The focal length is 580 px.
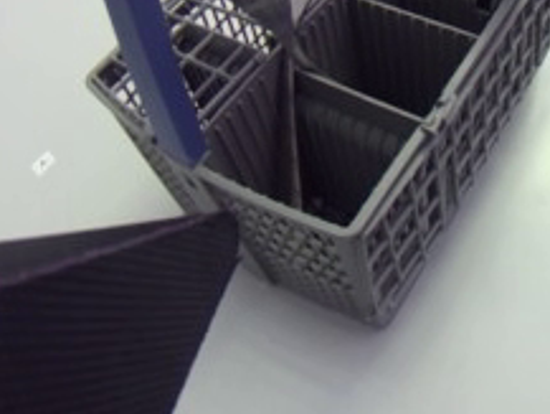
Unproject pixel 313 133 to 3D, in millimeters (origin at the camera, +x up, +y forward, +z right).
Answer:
(32, 253, 17)

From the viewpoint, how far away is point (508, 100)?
263mm

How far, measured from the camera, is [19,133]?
1.389 feet

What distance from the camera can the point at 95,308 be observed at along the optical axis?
0.072m

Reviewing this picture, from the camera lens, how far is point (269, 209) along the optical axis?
0.199m

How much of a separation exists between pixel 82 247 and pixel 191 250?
24 mm

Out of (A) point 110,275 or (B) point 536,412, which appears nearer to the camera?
(A) point 110,275

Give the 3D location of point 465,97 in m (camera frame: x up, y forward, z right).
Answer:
(0.040, 0.205, 0.071)

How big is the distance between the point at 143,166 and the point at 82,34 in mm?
169

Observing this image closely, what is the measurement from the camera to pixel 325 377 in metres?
0.280

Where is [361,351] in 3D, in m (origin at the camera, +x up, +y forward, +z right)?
(-0.074, 0.283, 0.040)

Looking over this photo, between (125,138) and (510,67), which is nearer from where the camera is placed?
(510,67)

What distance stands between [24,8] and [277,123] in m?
0.399

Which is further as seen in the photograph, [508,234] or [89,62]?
[89,62]

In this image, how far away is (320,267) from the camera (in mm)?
231

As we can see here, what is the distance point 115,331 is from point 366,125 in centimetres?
16.9

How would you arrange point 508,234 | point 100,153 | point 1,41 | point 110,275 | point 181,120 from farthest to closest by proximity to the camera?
point 1,41
point 100,153
point 508,234
point 181,120
point 110,275

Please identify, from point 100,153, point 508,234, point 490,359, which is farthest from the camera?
point 100,153

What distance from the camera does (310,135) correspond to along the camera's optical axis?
10.06 inches

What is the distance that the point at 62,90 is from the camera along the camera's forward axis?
0.435 metres

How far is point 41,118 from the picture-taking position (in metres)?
0.425

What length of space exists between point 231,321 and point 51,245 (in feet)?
0.786

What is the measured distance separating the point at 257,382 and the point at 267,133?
128 millimetres
